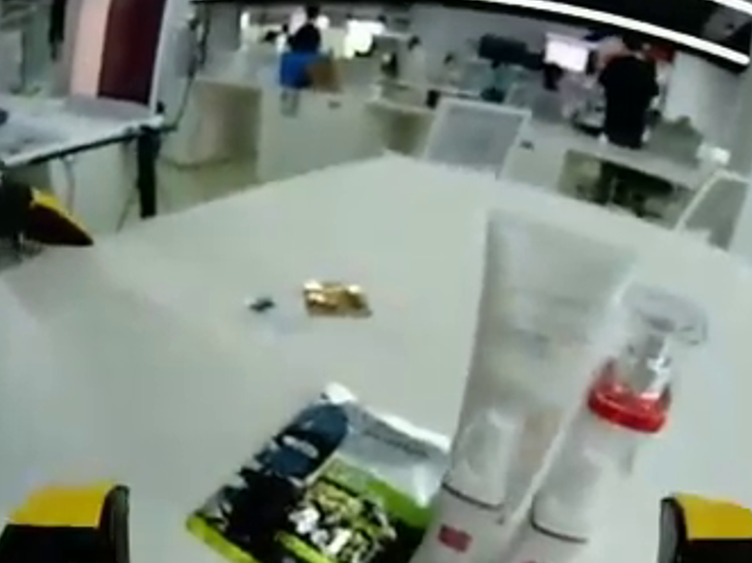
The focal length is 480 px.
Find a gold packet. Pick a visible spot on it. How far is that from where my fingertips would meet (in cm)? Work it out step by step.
Where the fingertips would meet: pixel (419, 472), depth: about 12.8 cm
Gold packet: pixel (328, 298), depth: about 49.6 cm
Ahead = object depth - fingertip depth = 49.6 - 12.8 = 36.8 cm
Right of the fingertips: about -6.4 cm
Down from the fingertips: about -3.2 cm
Distance = sqrt(ahead^2 + right^2 + down^2) = sqrt(36.8^2 + (-6.4)^2 + (-3.2)^2) = 37.5 cm
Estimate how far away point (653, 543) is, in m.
0.24
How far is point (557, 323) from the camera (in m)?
0.18
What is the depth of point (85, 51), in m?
0.70
